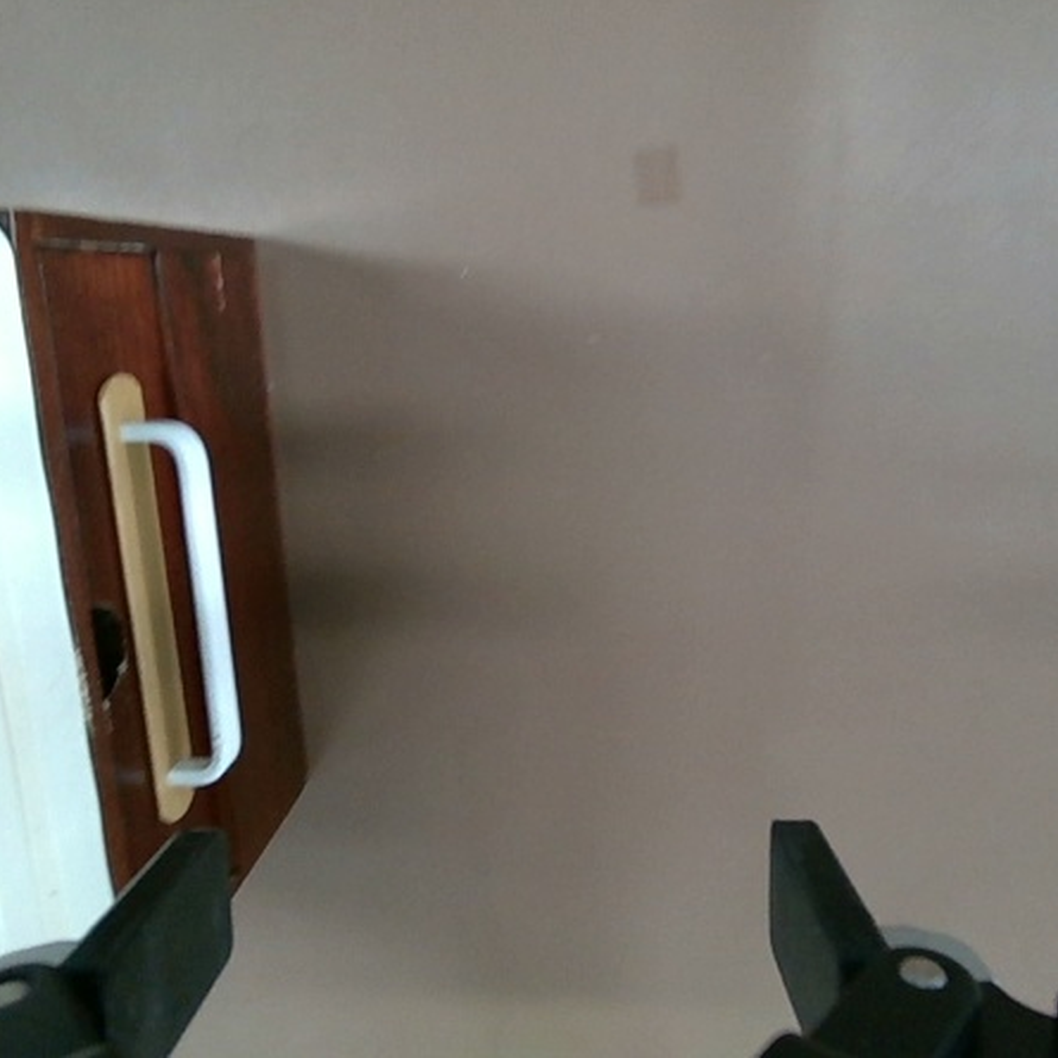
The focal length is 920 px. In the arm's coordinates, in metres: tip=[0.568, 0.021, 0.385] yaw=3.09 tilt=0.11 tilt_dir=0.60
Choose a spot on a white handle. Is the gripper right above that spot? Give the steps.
White handle: at (177, 438)
Where the gripper would land: (595, 435)
Gap right in the picture ≈ -0.170 m
Gap up in the picture ≈ 0.025 m
Picture right, in the arm's axes = (cos(yaw), sin(yaw)) = (cos(3.09), sin(3.09)) = (-0.999, 0.052)
Picture up, in the arm's axes = (-sin(yaw), cos(yaw)) = (-0.052, -0.999)
Move = gap right · picture right + gap up · picture up = -0.170 · (-0.999, 0.052) + 0.025 · (-0.052, -0.999) = (0.169, -0.034) m
Goal = tip + move = (0.568, 0.021) + (0.169, -0.034) = (0.737, -0.013) m
Distance to move = √(0.169² + (-0.034)²) = 0.172 m
Lined up (within 0.02 m)? 0.172 ≥ 0.02, so no
